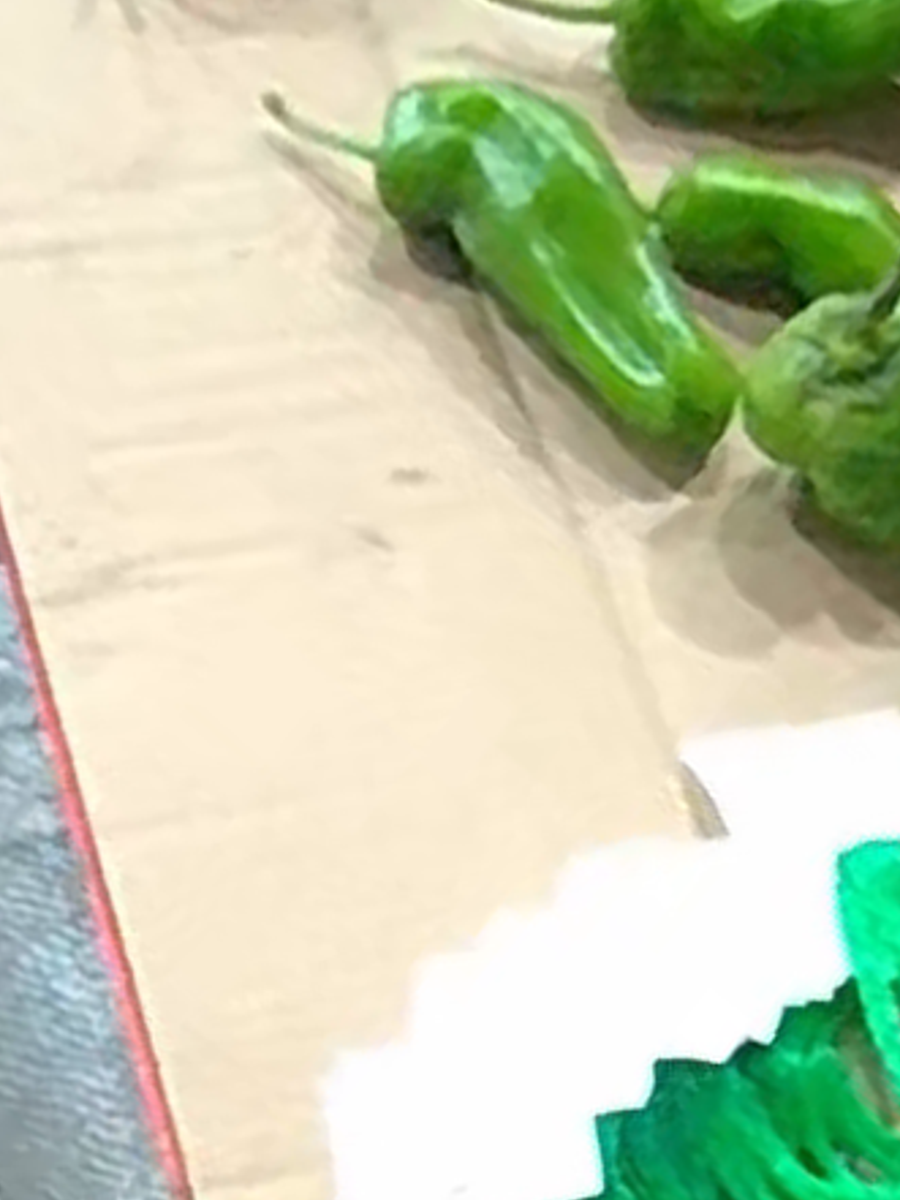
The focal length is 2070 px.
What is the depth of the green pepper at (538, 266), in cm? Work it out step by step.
Edges: (272, 92), (691, 469)
Actual span ≈ 15.2 cm
Apparent span = √((691 - 272)² + (469 - 92)²) = 564 px
Depth = focal length × actual span / apparent span = 2070 × 15.2 / 564 = 55.8 cm
